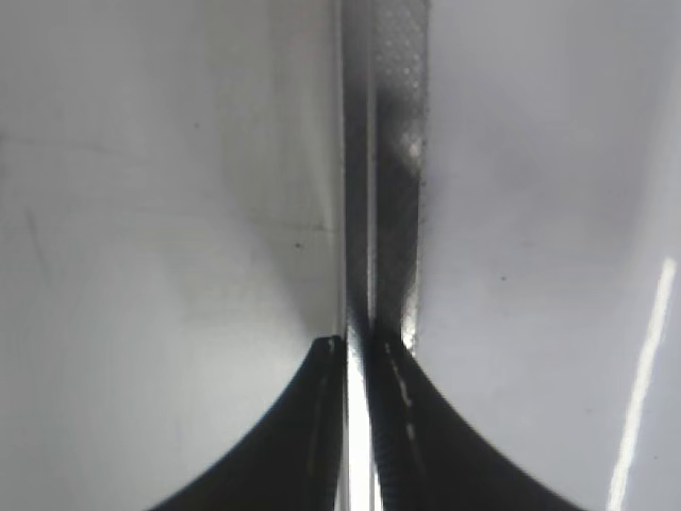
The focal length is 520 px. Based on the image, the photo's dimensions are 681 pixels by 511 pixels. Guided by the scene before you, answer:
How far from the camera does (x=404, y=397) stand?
88 mm

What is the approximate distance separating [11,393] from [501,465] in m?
0.10

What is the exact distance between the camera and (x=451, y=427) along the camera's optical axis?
0.265ft

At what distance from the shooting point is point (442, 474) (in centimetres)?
6.8

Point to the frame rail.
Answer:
(388, 161)

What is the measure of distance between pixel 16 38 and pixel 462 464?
0.10 m

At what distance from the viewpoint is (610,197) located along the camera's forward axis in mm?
114

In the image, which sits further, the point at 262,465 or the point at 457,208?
the point at 457,208

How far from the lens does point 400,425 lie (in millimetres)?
81

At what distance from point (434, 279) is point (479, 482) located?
5.9 centimetres

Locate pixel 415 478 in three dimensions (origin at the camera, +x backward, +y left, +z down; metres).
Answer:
(-0.067, -0.009, 0.030)

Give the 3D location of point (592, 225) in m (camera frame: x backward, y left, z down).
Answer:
(-0.116, -0.055, -0.003)

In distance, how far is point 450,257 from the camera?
0.12m

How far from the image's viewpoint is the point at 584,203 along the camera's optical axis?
114mm

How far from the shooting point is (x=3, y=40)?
0.09 meters

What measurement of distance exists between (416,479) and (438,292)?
0.06 metres
